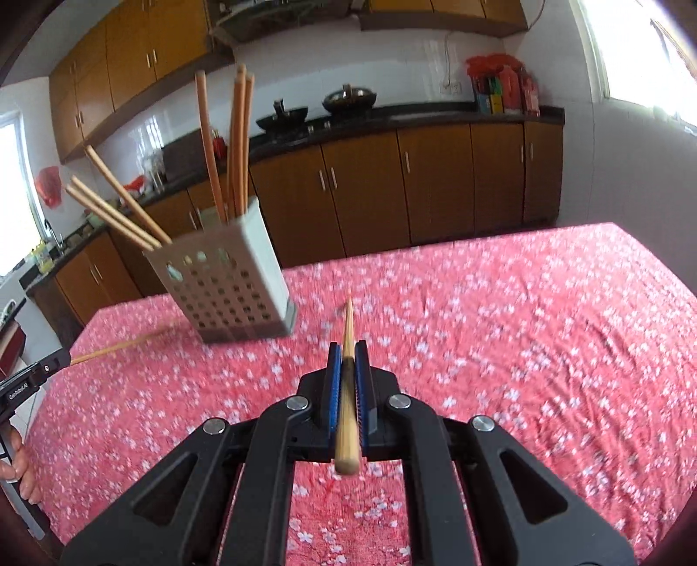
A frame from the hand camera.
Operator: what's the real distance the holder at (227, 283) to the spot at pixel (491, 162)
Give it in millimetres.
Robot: 1545 mm.
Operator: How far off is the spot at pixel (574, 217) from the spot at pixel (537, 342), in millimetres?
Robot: 1822 mm.
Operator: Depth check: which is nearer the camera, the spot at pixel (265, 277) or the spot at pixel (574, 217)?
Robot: The spot at pixel (265, 277).
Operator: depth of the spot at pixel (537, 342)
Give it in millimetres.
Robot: 216 mm.
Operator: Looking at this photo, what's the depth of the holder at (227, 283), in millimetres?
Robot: 254 mm.
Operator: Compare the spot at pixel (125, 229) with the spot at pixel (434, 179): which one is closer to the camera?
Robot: The spot at pixel (125, 229).
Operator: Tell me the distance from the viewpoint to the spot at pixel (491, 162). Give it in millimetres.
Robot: 1266 mm.
